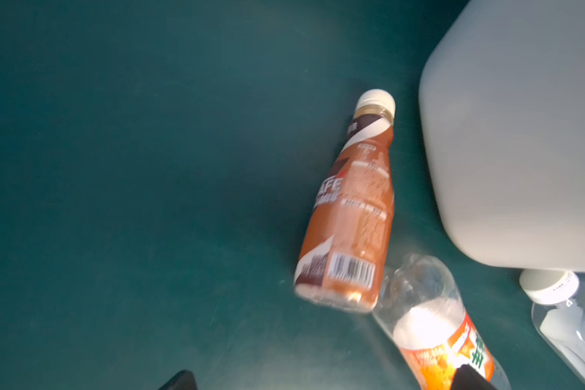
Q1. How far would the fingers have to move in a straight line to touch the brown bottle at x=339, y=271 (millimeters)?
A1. That's about 63 mm.

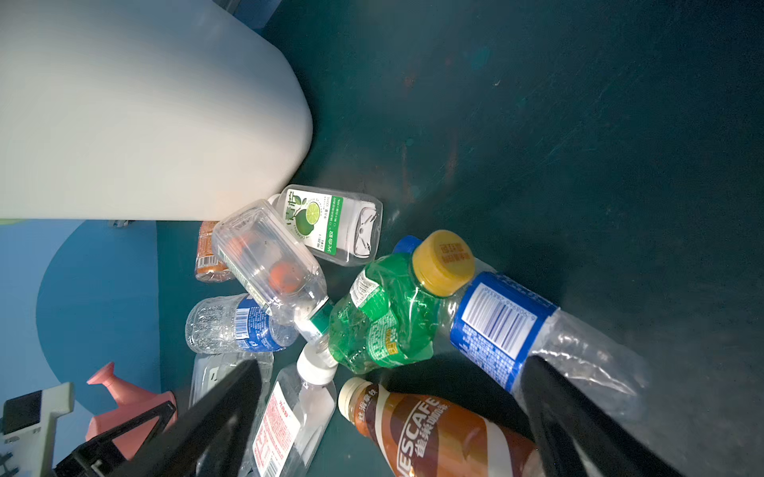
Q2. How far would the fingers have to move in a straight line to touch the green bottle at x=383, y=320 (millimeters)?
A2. That's about 94 mm.

